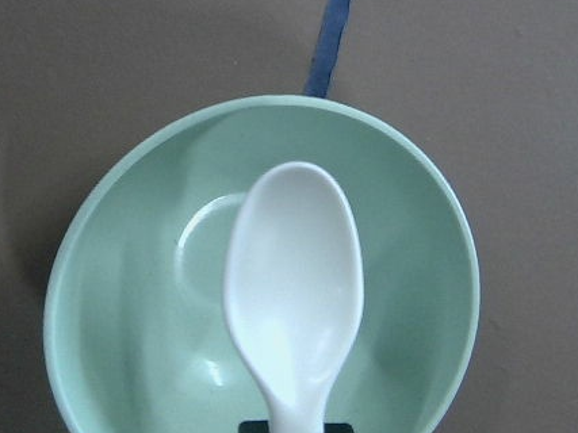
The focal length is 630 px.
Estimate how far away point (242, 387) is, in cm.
23.5
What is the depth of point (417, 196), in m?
0.212
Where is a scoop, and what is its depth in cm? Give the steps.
Pixel: (293, 299)
Edge pixels: (224, 303), (362, 303)
Apparent size = 362 - 224 = 138 px
Physical size ≈ 3.4 cm
Distance from the camera = focal length × physical size / apparent size = 630 × 3.4 / 138 = 15.5 cm
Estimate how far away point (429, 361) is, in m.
0.217
